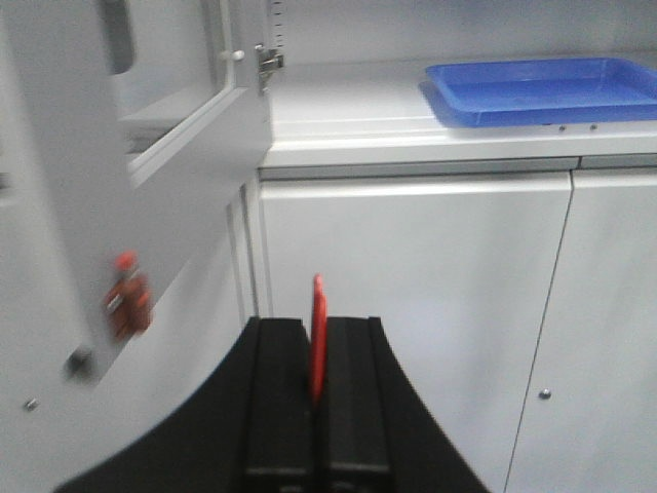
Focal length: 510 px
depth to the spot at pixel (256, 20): 23 in.
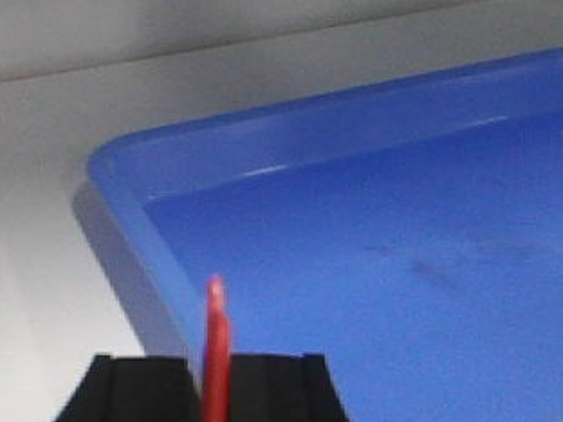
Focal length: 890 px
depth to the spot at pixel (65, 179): 18 in.
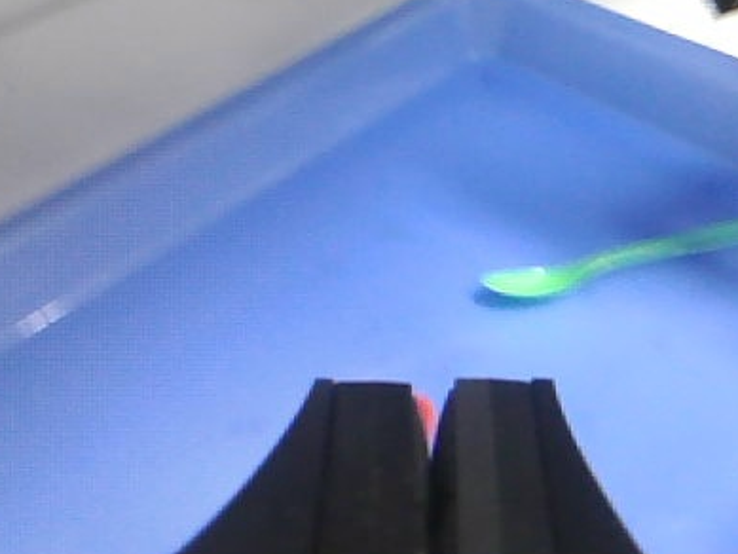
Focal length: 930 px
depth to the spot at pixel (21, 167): 16 in.
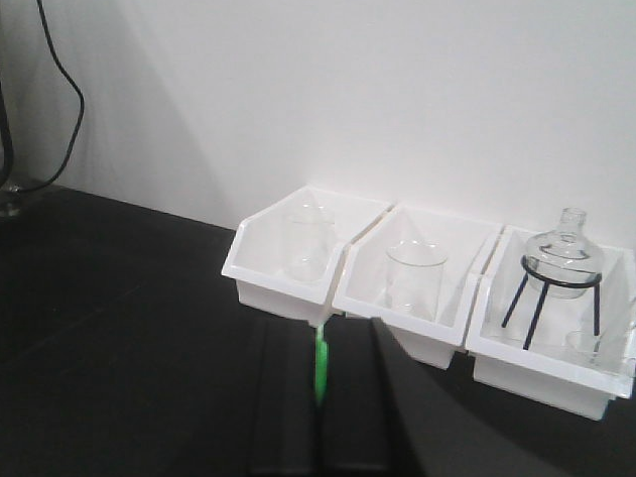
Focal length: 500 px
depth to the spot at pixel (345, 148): 30 in.
